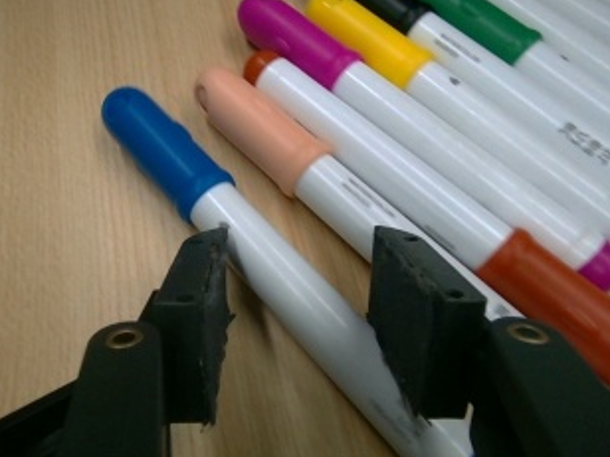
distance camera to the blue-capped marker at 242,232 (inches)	3.8
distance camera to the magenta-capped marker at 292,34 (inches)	5.5
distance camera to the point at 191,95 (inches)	5.7
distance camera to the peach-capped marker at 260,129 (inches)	4.9
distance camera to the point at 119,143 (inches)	5.2
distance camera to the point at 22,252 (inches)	4.5
